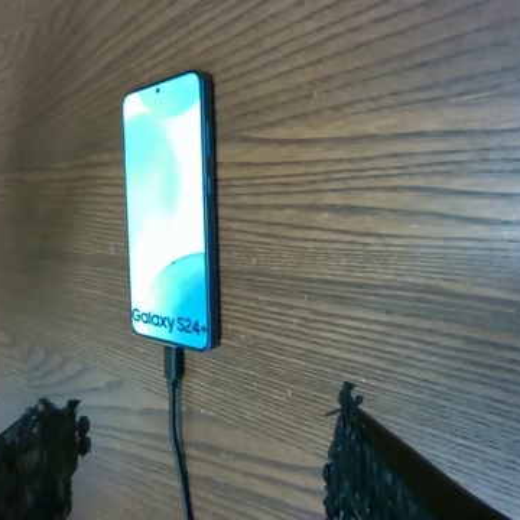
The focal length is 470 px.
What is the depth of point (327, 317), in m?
0.221
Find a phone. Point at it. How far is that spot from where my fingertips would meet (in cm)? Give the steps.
Where the fingertips would meet: pixel (207, 430), depth ~ 9.5 cm
Phone: pixel (169, 135), depth ~ 27.4 cm
Ahead = object depth - fingertip depth = 27.4 - 9.5 = 17.9 cm
Right of the fingertips ~ -2.2 cm
Down from the fingertips ~ -10.6 cm
Straight-line distance = sqrt(ahead**2 + right**2 + down**2) = sqrt(17.9**2 + (-2.2)**2 + (-10.6)**2) = 20.9 cm
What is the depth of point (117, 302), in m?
0.337
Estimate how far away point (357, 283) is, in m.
0.209
